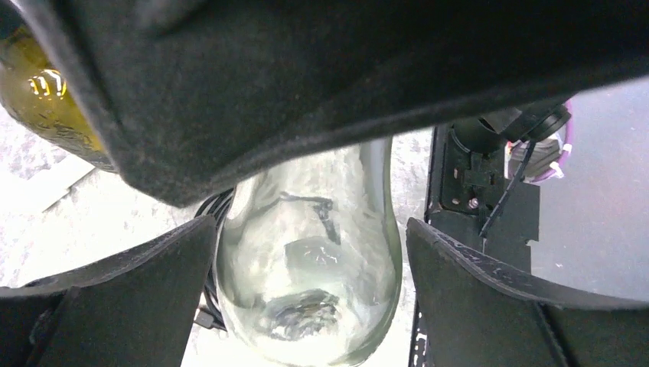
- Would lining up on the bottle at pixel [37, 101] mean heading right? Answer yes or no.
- No.
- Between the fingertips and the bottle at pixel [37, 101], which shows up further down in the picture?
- The fingertips.
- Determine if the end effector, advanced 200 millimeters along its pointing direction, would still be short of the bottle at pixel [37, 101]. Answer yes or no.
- No.
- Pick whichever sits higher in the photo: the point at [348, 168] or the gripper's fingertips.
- The point at [348, 168].
